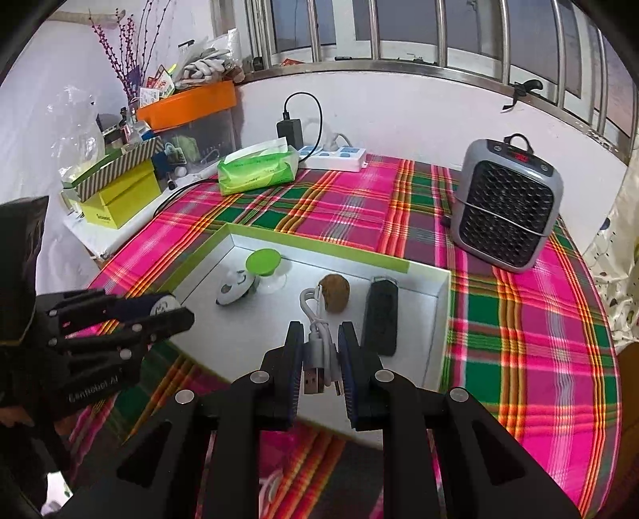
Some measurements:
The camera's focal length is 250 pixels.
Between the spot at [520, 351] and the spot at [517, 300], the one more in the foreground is the spot at [520, 351].
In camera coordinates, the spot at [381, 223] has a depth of 301 mm.
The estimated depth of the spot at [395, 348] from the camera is 168 mm.
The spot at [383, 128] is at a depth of 461 mm.
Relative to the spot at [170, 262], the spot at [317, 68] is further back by 137 mm.
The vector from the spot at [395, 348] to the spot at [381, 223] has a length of 178 mm.
